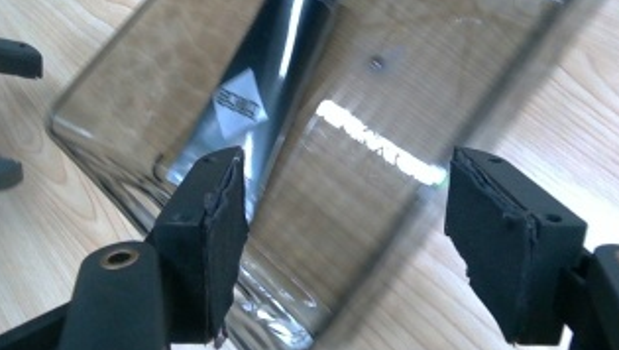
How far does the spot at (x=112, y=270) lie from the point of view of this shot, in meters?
I'd estimate 0.066 m.
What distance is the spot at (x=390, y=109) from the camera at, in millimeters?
Close to 224 mm.
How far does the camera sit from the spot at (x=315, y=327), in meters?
Close to 0.203 m.
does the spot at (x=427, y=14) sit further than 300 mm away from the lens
no
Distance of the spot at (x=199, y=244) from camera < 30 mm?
no
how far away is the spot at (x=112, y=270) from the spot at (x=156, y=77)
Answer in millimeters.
About 235 mm.
